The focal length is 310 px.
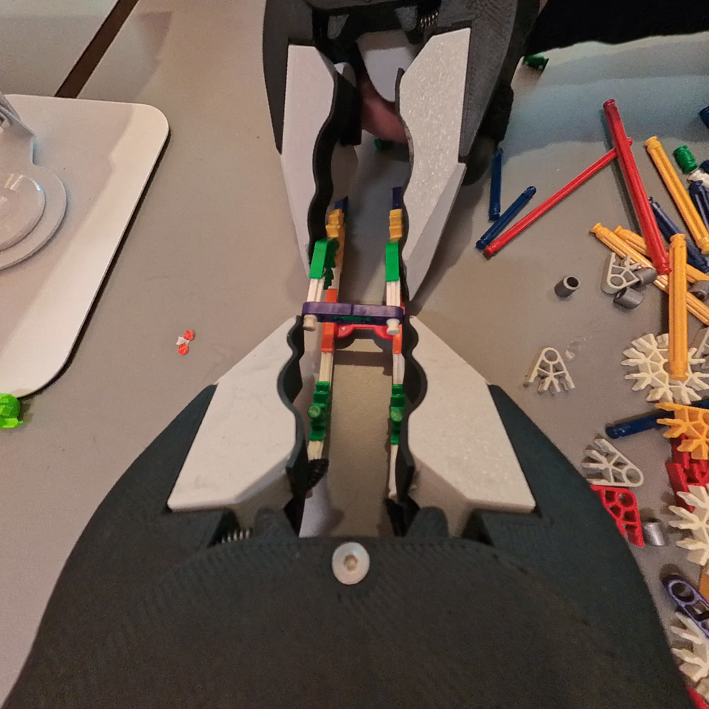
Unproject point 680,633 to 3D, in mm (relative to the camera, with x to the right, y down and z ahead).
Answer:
(136, 116, 129)

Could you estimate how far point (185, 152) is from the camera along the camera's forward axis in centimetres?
22.0

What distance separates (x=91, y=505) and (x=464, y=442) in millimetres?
190

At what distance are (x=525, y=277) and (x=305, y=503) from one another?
17.7 centimetres

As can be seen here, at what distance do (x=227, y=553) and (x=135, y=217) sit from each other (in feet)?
0.781

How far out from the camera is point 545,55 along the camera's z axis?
0.758ft

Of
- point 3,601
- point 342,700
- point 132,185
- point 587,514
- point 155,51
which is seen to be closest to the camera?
point 342,700

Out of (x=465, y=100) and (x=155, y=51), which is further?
(x=155, y=51)

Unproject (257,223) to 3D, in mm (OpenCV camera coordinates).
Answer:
(-64, -87, 201)

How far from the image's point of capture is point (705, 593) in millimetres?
133

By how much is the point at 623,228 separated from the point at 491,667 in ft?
0.783

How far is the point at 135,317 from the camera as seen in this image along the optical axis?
0.185 metres

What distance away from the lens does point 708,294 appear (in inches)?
6.49

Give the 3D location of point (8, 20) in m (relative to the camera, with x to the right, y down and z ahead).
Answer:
(-0.316, -0.305, 0.273)

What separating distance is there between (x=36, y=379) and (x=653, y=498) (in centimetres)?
32.8

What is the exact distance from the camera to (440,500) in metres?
0.066

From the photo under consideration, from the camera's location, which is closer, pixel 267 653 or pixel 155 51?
pixel 267 653

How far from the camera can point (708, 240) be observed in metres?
0.176

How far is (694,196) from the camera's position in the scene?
0.188m

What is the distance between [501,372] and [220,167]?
0.760ft

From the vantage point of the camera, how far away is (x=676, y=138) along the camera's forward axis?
0.204 metres

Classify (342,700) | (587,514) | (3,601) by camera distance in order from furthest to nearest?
(3,601)
(587,514)
(342,700)

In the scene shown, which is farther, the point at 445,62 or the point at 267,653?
the point at 445,62
